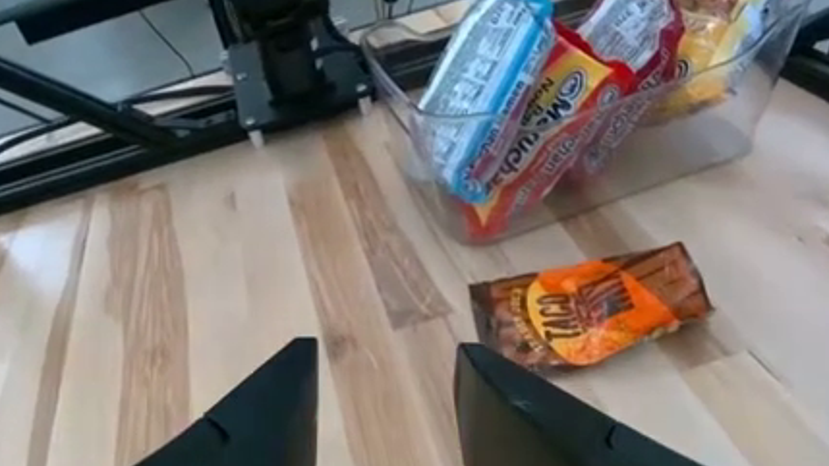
> Figure out the distance from the fingertips to the packet located at [565, 316].
(a) 0.28 m
(b) 0.55 m
(c) 1.07 m
a
